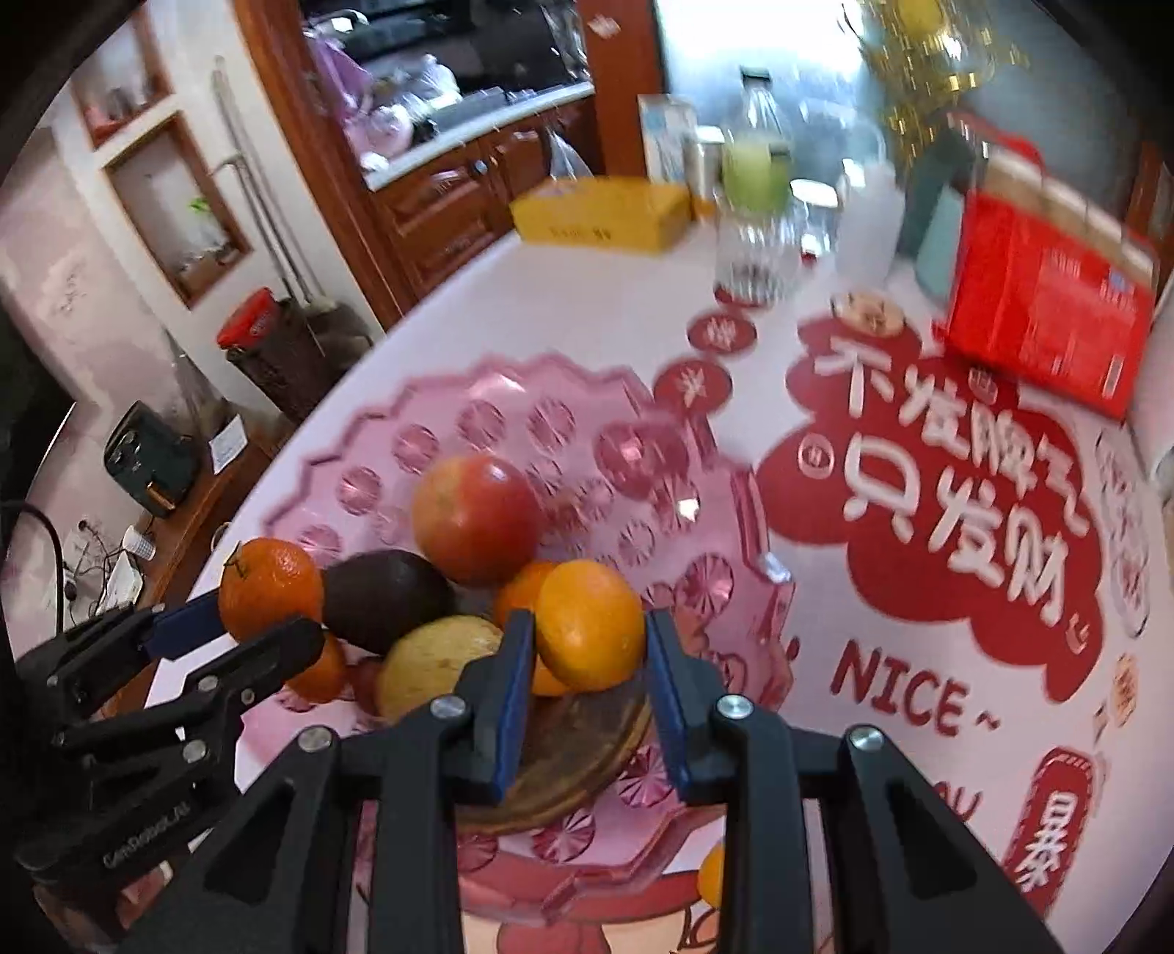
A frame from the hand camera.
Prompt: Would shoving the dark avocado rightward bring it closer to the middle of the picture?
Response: yes

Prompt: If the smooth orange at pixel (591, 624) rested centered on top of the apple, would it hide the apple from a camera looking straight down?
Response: no

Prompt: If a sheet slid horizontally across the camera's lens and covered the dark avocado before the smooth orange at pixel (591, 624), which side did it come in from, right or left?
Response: left

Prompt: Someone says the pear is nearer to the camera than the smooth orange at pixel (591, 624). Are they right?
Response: no

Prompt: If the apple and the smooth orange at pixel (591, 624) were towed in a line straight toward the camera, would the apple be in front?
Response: no

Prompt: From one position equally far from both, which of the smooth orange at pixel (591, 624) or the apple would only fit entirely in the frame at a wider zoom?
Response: the apple

